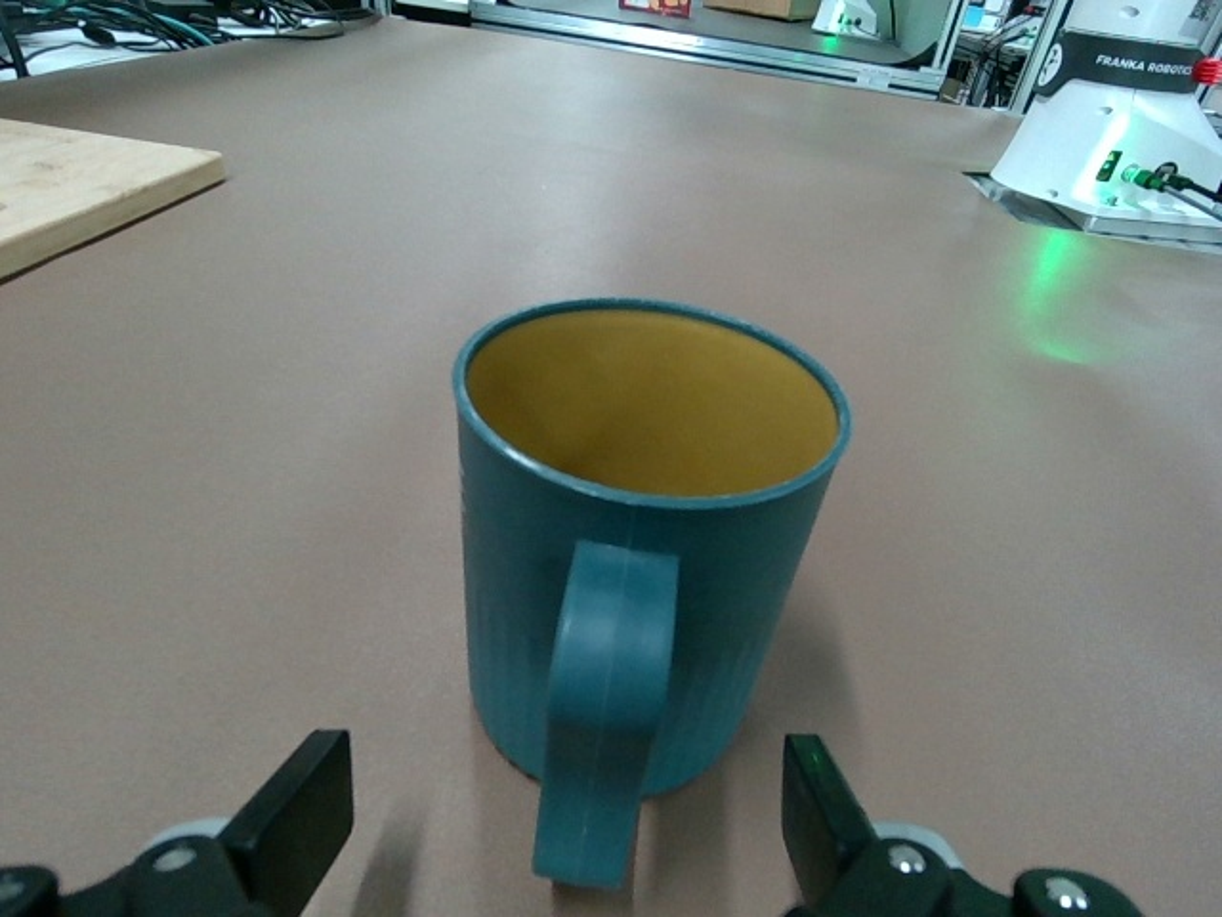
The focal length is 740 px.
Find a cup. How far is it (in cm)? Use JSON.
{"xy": [652, 447], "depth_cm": 19.8}
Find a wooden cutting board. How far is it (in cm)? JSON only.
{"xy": [73, 186], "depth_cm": 41.6}
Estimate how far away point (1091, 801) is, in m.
0.190
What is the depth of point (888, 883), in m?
0.099
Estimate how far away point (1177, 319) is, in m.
0.502
